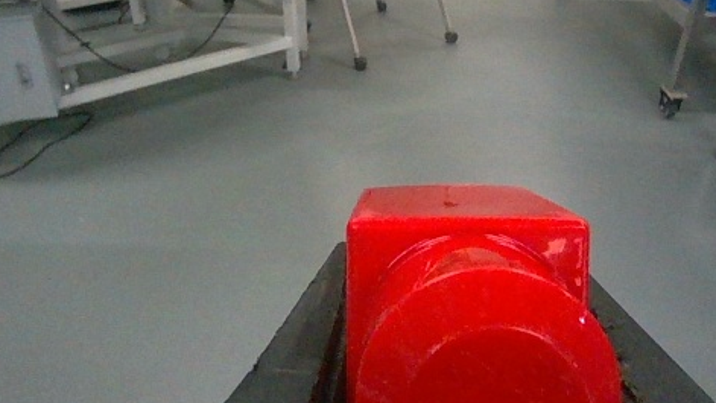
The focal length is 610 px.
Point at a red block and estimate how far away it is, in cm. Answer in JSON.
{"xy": [484, 377], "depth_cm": 6.1}
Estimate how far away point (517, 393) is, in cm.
6.2
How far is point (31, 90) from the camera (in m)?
1.769
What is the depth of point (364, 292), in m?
0.076
